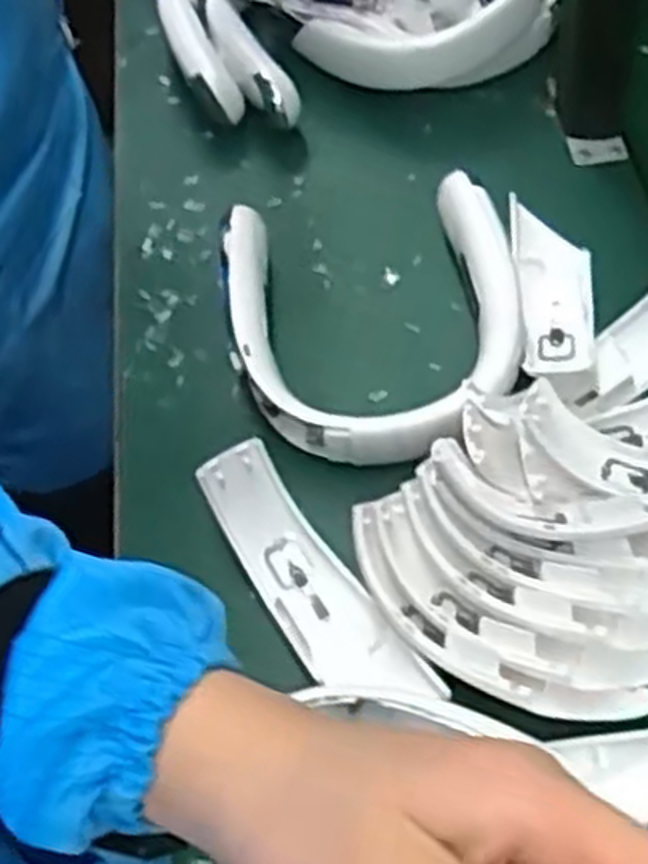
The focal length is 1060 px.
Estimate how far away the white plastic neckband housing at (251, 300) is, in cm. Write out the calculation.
Opposite edges: (227, 317), (522, 317)
True size ~ 19.1 cm
Size in pixels = 522 - 227 = 295 px
Distance = focal length * true size / size in pixels = 1060 * 19.1 / 295 = 68.6 cm
